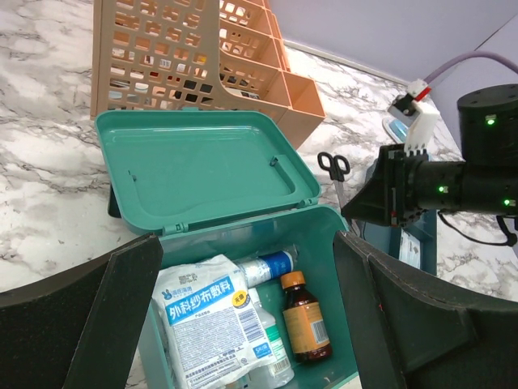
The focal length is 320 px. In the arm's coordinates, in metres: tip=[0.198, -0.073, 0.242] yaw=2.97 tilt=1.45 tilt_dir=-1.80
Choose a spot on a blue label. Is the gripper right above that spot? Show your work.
Blue label: pixel (197, 301)
Going straight down, the gripper lands at: (174, 309)
Gap right in the image ≈ 0.020 m
Gap up in the image ≈ 0.009 m
Image right, in the arm's axes = (cos(yaw), sin(yaw)) = (cos(2.97), sin(2.97)) = (-0.985, 0.171)
Image up, in the arm's axes = (-sin(yaw), cos(yaw)) = (-0.171, -0.985)
Move = gap right × image right + gap up × image up = 0.020 × (-0.985, 0.171) + 0.009 × (-0.171, -0.985) = (-0.021, -0.005) m
Goal = tip + move = (0.198, -0.073) + (-0.021, -0.005) = (0.177, -0.078) m
Length of the move = √((-0.021)² + (-0.005)²) = 0.022 m
Lined up (within 0.02 m)? 0.022 ≥ 0.02, so no
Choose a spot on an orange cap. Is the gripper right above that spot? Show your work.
Orange cap: pixel (292, 279)
Going straight down, the gripper lands at: (174, 309)
Gap right in the image ≈ 0.143 m
Gap up in the image ≈ 0.058 m
Image right, in the arm's axes = (cos(yaw), sin(yaw)) = (cos(2.97), sin(2.97)) = (-0.985, 0.171)
Image up, in the arm's axes = (-sin(yaw), cos(yaw)) = (-0.171, -0.985)
Move = gap right × image right + gap up × image up = 0.143 × (-0.985, 0.171) + 0.058 × (-0.171, -0.985) = (-0.151, -0.033) m
Goal = tip + move = (0.198, -0.073) + (-0.151, -0.033) = (0.047, -0.106) m
Length of the move = √((-0.151)² + (-0.033)²) = 0.155 m
Lined up (within 0.02 m)? 0.155 ≥ 0.02, so no
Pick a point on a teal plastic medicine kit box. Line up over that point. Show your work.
Teal plastic medicine kit box: pixel (214, 181)
Going straight down, the gripper lands at: (174, 309)
Gap right in the image ≈ 0.023 m
Gap up in the image ≈ 0.134 m
Image right, in the arm's axes = (cos(yaw), sin(yaw)) = (cos(2.97), sin(2.97)) = (-0.985, 0.171)
Image up, in the arm's axes = (-sin(yaw), cos(yaw)) = (-0.171, -0.985)
Move = gap right × image right + gap up × image up = 0.023 × (-0.985, 0.171) + 0.134 × (-0.171, -0.985) = (-0.046, -0.128) m
Goal = tip + move = (0.198, -0.073) + (-0.046, -0.128) = (0.152, -0.201) m
Length of the move = √((-0.046)² + (-0.128)²) = 0.136 m
Already lined up (within 0.02 m)? 0.136 ≥ 0.02, so no
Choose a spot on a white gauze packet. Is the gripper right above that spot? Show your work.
White gauze packet: pixel (218, 342)
Going straight down, the gripper lands at: (174, 309)
Gap right in the image ≈ 0.042 m
Gap up in the image ≈ -0.023 m
Image right, in the arm's axes = (cos(yaw), sin(yaw)) = (cos(2.97), sin(2.97)) = (-0.985, 0.171)
Image up, in the arm's axes = (-sin(yaw), cos(yaw)) = (-0.171, -0.985)
Move = gap right × image right + gap up × image up = 0.042 × (-0.985, 0.171) + (-0.023) × (-0.171, -0.985) = (-0.037, 0.030) m
Goal = tip + move = (0.198, -0.073) + (-0.037, 0.030) = (0.161, -0.043) m
Length of the move = √((-0.037)² + 0.030²) = 0.048 m
Lined up (within 0.02 m)? 0.048 ≥ 0.02, so no
